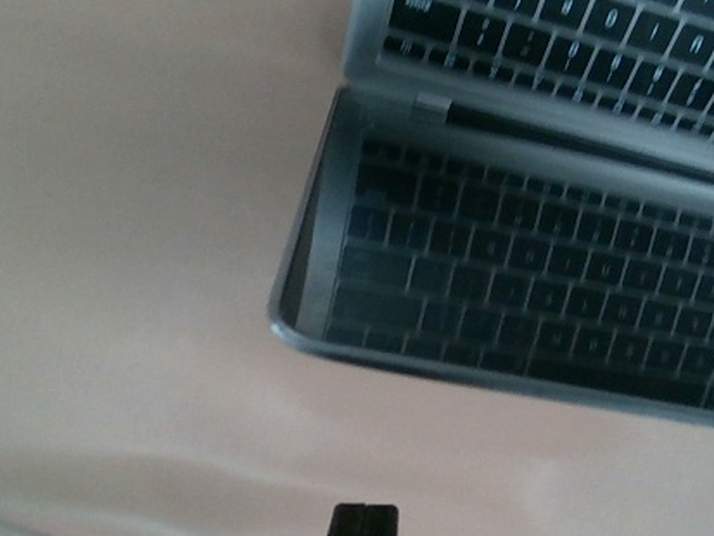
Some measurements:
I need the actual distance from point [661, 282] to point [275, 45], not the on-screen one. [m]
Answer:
0.209
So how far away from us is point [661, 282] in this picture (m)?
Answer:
0.314
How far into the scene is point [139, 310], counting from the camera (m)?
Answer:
0.380
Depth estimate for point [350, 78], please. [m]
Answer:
0.291
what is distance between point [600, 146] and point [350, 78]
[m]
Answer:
0.117
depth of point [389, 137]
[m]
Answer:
0.302
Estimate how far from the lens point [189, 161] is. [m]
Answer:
0.323
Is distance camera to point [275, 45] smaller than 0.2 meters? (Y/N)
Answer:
N
